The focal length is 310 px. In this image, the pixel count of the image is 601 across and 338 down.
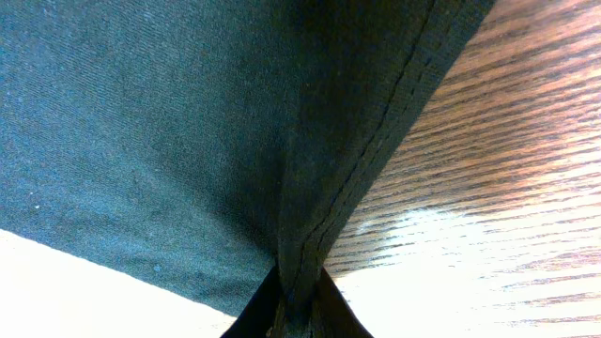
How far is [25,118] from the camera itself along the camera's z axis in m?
0.089

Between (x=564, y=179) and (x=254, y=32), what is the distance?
0.262 feet

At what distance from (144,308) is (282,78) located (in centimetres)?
11.8

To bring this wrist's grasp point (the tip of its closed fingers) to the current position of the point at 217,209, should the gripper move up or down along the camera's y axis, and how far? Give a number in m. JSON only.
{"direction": "up", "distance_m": 0.022}

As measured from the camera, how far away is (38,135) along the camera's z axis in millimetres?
91

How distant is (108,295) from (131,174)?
0.074 meters

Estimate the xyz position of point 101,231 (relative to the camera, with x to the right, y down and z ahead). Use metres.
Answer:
(-0.070, 0.023, 0.108)

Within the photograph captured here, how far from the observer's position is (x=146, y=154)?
0.087 meters

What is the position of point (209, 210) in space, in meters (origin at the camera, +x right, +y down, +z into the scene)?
(-0.027, 0.013, 0.093)

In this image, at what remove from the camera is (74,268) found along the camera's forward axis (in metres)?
0.127

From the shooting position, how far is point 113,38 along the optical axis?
0.237 ft

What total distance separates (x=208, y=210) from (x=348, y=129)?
4.9 centimetres

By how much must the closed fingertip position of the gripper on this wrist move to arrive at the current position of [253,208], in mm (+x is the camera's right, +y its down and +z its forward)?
(-13, -23, -3)

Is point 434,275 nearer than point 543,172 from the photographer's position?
No

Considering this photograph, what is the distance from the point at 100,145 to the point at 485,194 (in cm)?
10.7

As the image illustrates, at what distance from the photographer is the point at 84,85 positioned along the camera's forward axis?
80 mm

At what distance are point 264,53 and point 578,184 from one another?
0.080 m

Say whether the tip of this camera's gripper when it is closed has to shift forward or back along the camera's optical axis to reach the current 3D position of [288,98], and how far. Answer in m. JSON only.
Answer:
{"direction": "back", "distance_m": 0.020}

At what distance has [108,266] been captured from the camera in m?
0.117

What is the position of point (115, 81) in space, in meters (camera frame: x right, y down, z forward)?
(-0.047, -0.022, 0.078)

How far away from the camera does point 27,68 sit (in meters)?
0.080

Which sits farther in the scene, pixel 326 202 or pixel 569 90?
pixel 326 202

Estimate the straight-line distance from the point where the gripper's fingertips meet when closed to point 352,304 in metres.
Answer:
0.024

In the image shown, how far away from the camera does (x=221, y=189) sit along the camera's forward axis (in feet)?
0.292
